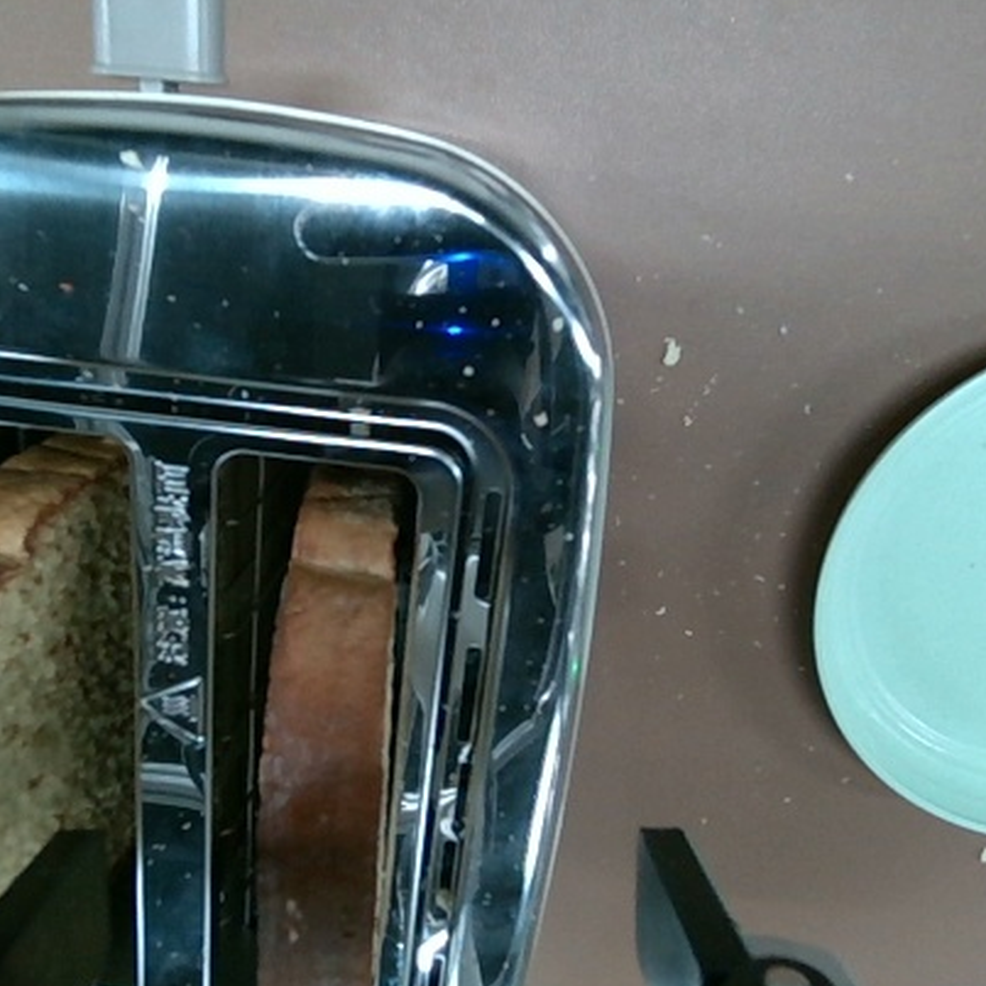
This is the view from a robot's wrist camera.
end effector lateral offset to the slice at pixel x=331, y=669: left: 0.2 inches
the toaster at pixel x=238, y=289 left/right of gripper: left
